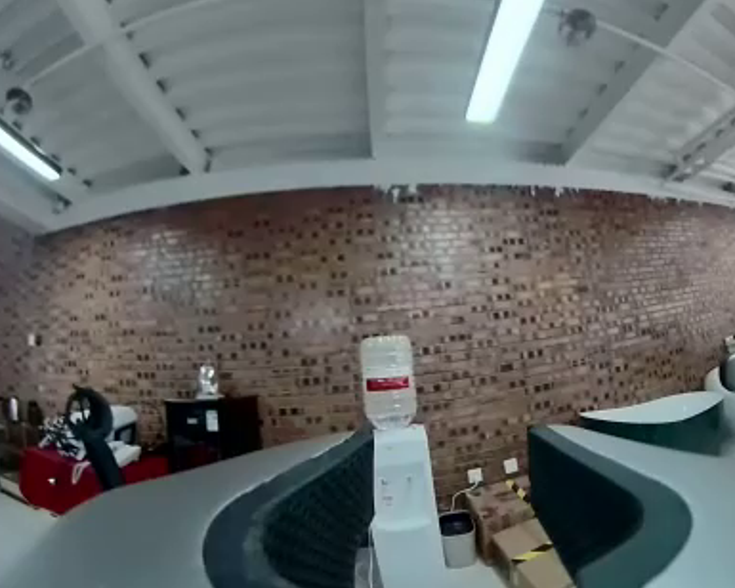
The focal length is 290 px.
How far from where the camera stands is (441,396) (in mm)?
1737

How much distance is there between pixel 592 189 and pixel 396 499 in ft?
9.15

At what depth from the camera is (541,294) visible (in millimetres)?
1807

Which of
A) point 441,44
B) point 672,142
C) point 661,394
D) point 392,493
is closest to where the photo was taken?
point 392,493

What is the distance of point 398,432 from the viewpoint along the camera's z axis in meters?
1.27

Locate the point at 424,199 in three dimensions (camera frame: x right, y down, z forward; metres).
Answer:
(0.401, -0.705, 2.053)

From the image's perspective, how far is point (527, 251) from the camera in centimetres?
189.2

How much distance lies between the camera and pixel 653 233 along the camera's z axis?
71.42 inches

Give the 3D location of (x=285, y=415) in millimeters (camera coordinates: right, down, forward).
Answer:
(-539, 753, 1811)

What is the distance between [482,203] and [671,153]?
246.5cm

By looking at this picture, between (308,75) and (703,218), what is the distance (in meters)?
4.22

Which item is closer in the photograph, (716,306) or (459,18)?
(459,18)

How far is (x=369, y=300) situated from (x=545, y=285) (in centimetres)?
127.1

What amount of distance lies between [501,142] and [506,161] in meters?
0.21

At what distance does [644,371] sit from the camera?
157.0 centimetres

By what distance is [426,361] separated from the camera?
1.79 m

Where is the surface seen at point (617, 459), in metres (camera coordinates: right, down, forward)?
(0.059, 0.044, 0.048)

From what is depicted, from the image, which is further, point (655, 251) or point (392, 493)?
point (655, 251)

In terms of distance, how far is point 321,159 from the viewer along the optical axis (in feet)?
7.30

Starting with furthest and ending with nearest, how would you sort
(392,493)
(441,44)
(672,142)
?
(672,142), (441,44), (392,493)

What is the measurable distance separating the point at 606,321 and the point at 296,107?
9.266ft

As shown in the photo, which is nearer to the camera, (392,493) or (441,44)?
(392,493)

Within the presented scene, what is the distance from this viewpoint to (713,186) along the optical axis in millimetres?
1829
